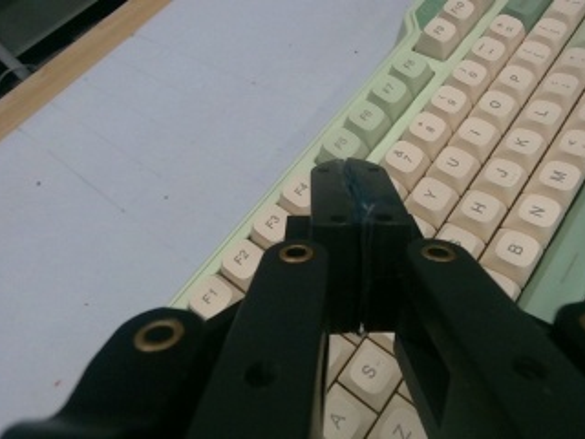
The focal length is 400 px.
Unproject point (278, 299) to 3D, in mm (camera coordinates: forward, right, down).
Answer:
(67, -2, 13)

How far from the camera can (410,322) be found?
0.08 meters

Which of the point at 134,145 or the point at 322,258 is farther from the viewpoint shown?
the point at 134,145

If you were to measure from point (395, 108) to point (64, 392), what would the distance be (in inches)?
8.10

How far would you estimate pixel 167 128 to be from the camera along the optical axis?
276 mm

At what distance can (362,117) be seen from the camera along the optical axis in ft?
0.59

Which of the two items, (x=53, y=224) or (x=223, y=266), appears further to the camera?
(x=53, y=224)

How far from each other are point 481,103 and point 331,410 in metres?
0.14

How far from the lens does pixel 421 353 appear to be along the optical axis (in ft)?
0.26

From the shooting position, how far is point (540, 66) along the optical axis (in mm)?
178

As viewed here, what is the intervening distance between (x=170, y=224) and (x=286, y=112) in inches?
3.86

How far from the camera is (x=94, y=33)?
42.2 centimetres

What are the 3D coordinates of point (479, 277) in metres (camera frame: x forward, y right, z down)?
(0.069, 0.034, 0.010)

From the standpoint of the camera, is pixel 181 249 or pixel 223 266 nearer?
pixel 223 266

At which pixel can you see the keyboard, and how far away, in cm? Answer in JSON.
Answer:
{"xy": [523, 138], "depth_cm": 16.1}

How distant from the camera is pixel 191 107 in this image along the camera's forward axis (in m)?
0.28

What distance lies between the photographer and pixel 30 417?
192mm

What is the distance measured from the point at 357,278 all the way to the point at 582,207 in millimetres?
111
